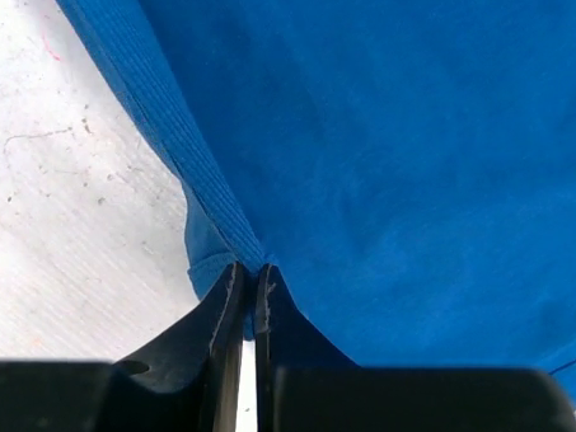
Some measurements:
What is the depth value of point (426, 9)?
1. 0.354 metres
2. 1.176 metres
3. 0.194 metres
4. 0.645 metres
3

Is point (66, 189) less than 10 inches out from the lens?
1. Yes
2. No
1

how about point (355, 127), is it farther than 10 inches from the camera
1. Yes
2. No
2

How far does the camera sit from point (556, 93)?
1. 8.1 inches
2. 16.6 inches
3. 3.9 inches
1

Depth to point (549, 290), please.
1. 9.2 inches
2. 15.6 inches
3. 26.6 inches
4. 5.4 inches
1

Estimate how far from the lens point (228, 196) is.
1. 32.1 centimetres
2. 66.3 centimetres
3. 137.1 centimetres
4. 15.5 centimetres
4

